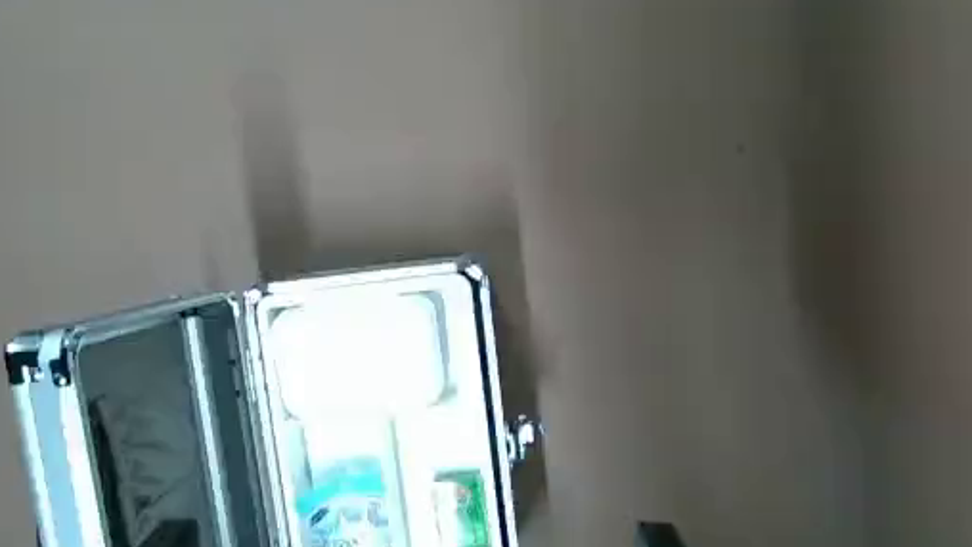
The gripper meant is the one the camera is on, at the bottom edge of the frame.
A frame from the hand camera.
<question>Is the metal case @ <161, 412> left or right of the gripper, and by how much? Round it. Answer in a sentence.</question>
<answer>The lateral move that lines the hand up with the metal case @ <161, 412> is 17 centimetres left.</answer>
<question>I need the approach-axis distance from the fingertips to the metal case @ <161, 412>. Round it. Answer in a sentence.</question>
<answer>The remaining forward travel before the fingers are even with the metal case @ <161, 412> is 28 centimetres.</answer>
